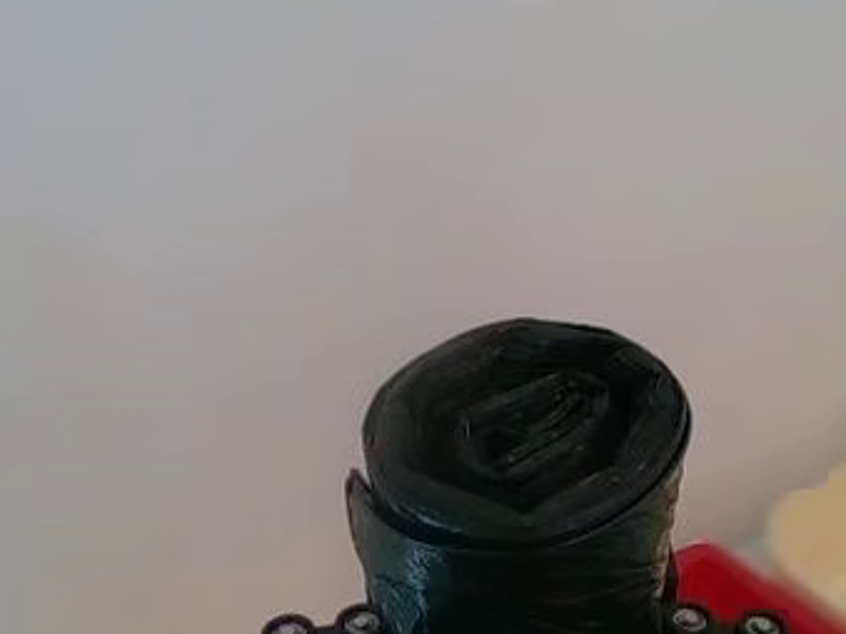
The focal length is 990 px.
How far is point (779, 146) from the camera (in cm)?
47.8
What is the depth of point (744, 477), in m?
0.565
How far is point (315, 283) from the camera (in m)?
0.395
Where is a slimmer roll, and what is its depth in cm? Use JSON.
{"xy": [512, 505], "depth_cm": 13.6}
